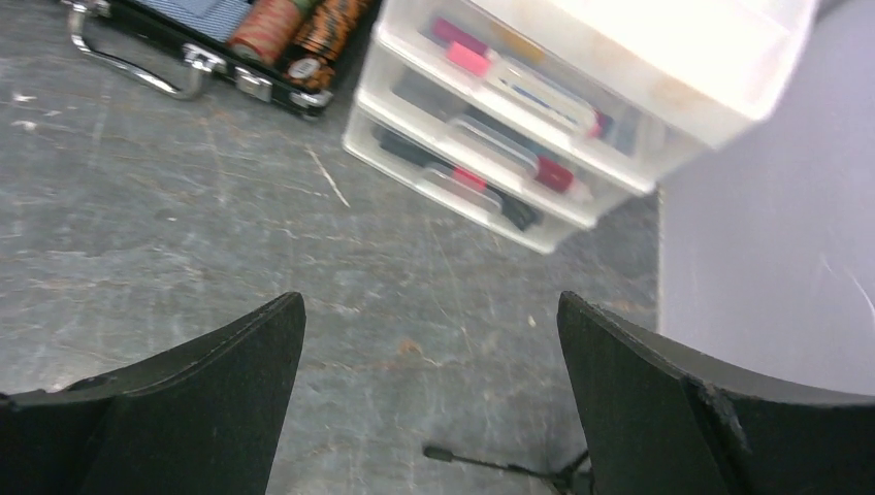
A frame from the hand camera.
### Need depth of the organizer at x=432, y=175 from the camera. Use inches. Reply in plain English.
The camera is 15.9 inches from the organizer at x=432, y=175.

